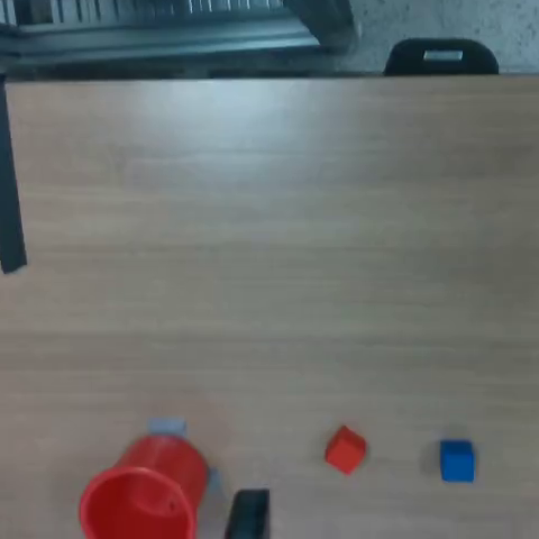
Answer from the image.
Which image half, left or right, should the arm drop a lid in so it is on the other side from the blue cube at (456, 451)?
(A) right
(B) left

(B) left

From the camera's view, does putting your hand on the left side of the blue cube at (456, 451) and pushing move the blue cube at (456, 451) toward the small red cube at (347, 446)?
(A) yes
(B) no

(B) no

